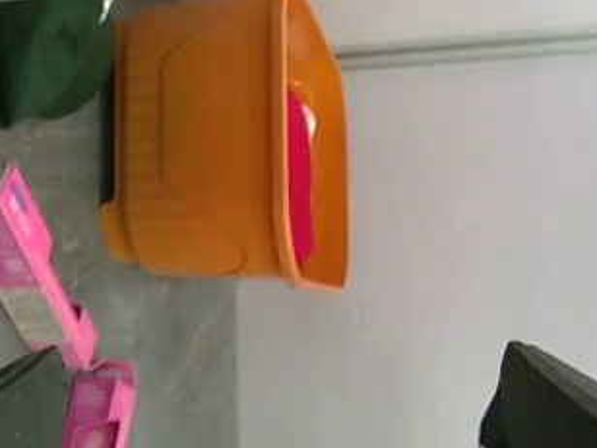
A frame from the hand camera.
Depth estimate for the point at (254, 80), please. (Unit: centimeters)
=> roughly 61.4 centimeters
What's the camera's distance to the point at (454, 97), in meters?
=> roughly 1.064 meters
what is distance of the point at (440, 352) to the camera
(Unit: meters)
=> roughly 1.039 meters
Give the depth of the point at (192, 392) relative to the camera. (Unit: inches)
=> roughly 34.2 inches
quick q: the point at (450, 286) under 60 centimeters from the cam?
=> no
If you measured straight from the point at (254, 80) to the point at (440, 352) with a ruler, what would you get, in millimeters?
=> roughly 565 millimeters
